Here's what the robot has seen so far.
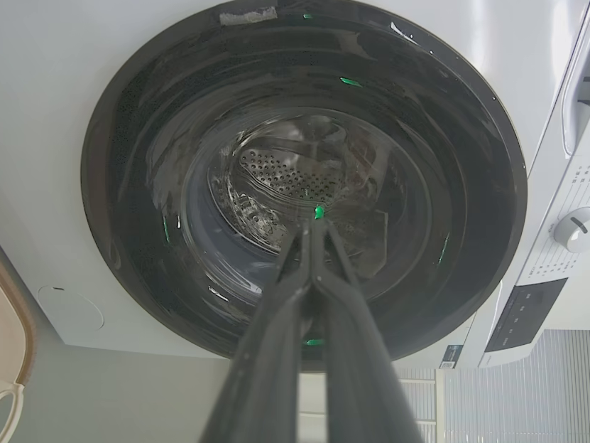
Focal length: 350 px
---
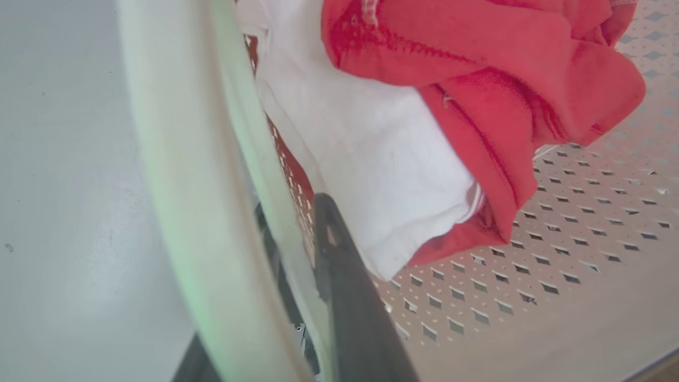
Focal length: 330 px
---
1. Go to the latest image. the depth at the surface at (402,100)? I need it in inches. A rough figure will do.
6in
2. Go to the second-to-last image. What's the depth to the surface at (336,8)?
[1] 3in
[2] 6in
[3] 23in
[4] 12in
[4] 12in
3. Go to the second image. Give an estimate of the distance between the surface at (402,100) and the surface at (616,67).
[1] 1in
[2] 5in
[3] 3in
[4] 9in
[2] 5in
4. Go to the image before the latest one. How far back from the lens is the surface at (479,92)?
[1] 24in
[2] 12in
[2] 12in
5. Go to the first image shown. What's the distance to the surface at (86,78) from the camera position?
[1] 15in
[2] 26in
[1] 15in
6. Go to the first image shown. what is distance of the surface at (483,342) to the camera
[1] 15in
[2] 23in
[2] 23in
